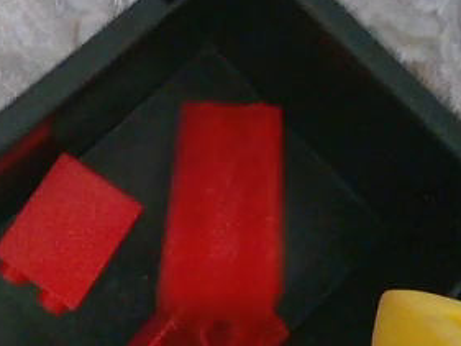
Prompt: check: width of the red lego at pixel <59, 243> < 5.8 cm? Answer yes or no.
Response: Yes.

